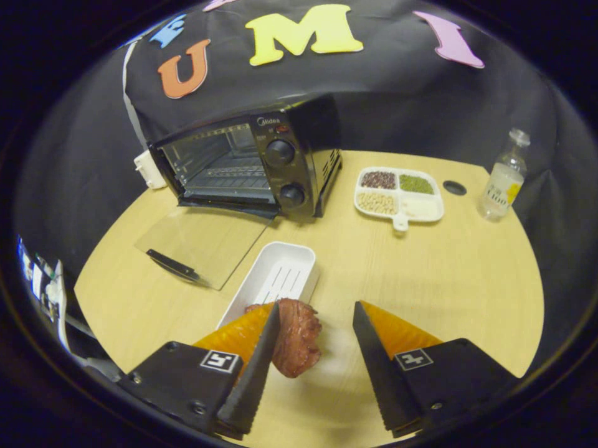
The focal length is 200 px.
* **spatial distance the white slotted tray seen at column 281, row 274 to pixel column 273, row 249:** 4.1 cm
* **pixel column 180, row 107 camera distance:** 57.6 cm
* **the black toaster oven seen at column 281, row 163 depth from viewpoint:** 23.7 cm
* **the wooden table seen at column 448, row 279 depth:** 20.3 cm
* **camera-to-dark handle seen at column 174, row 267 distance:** 25.3 cm
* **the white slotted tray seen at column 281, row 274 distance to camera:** 26.6 cm
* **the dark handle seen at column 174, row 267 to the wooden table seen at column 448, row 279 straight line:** 39.1 cm
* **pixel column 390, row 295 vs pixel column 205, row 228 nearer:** pixel column 390, row 295
